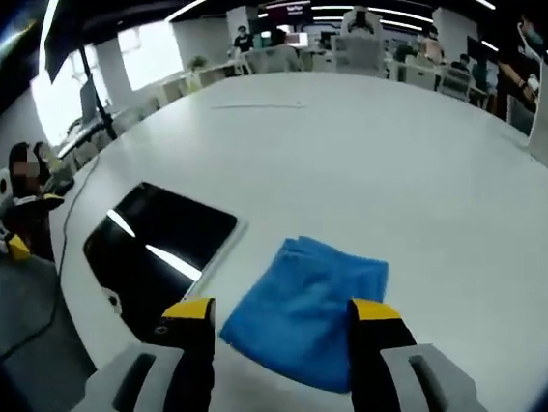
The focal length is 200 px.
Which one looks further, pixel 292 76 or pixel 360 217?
pixel 292 76

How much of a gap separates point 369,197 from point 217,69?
4245 mm

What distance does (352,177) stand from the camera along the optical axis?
0.770 feet

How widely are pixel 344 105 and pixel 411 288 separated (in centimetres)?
43.0

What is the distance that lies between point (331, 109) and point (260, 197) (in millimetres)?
309

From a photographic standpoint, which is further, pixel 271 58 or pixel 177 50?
pixel 177 50

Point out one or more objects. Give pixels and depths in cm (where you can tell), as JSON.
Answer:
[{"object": "mirror", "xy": [159, 244]}, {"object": "blue cloth", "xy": [311, 308], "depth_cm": 12.8}]

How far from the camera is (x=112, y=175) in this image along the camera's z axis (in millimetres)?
366

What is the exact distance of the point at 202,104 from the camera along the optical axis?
0.626 metres

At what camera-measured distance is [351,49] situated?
135.1 centimetres

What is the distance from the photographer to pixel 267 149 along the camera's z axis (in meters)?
0.308

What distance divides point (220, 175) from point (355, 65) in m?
1.908

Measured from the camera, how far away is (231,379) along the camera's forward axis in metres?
0.102

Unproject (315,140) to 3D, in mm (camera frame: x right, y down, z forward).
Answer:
(67, -104, 310)

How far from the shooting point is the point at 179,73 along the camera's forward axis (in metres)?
3.772

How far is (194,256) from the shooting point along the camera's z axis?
0.577ft

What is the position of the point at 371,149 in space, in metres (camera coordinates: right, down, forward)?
(0.148, -0.086, 0.276)

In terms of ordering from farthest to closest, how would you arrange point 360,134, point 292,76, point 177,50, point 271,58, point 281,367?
point 177,50 → point 271,58 → point 292,76 → point 360,134 → point 281,367
